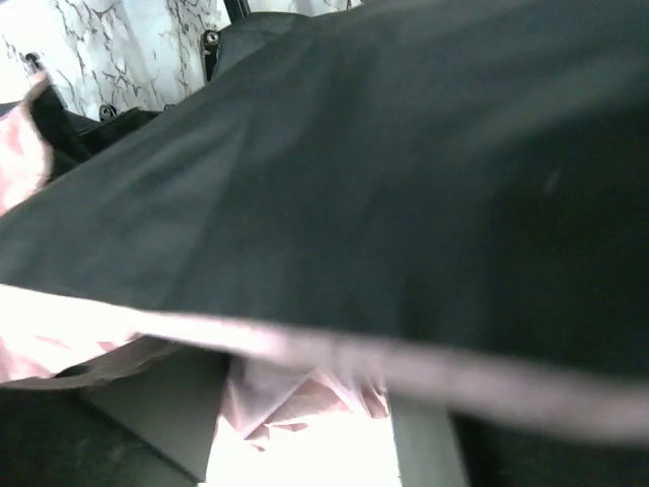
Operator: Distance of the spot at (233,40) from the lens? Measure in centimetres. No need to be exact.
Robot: 18cm
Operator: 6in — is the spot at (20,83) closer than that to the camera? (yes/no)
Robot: no
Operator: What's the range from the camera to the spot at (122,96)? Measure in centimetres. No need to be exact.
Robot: 21cm
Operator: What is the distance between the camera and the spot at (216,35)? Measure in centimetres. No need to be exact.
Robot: 18cm
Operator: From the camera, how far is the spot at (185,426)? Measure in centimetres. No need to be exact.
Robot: 6cm
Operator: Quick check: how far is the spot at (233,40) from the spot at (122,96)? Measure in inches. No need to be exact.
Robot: 3in
